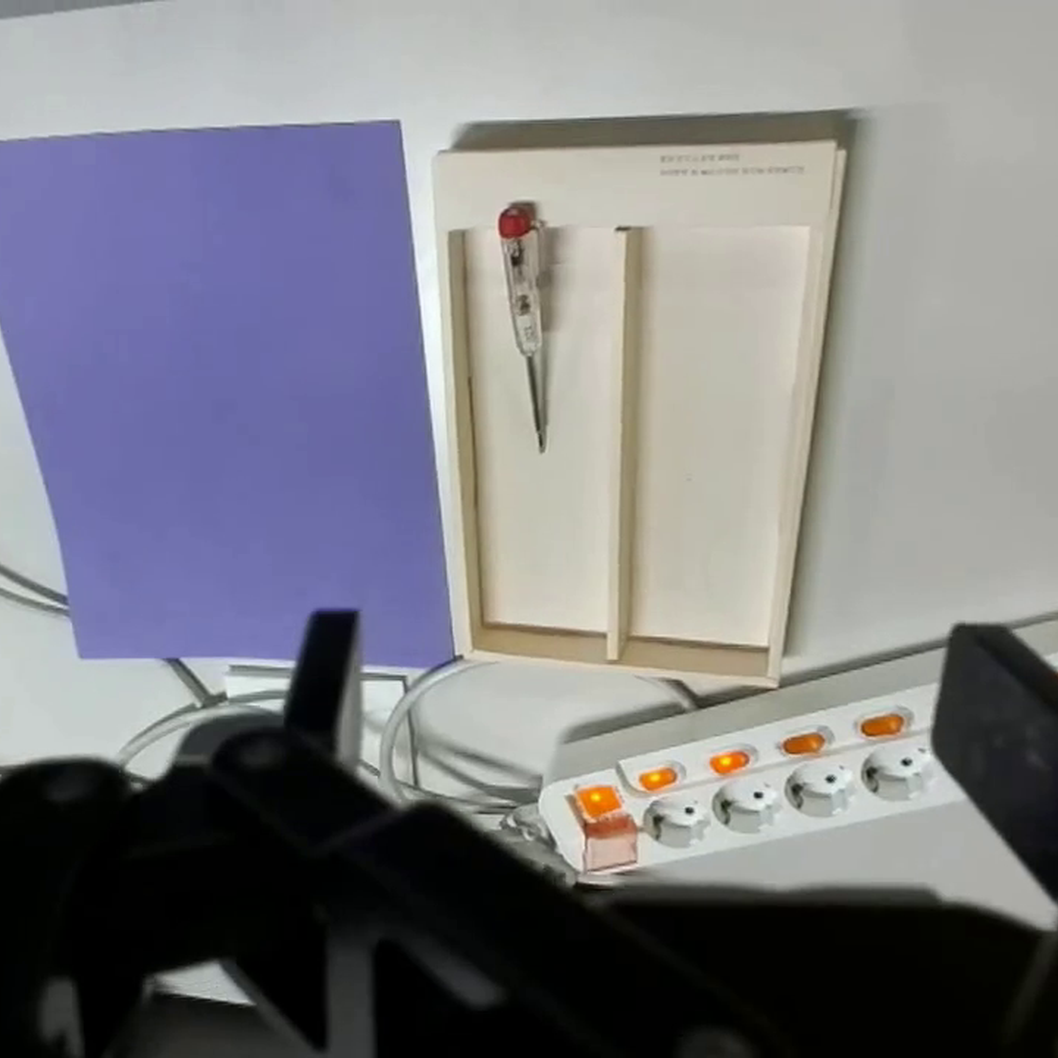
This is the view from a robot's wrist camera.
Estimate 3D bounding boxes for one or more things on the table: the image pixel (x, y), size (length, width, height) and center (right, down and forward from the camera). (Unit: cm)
- wooden tray: [686, 288], [30.3, 19.2, 2.7], [4.9, -5.3, 57.7] cm

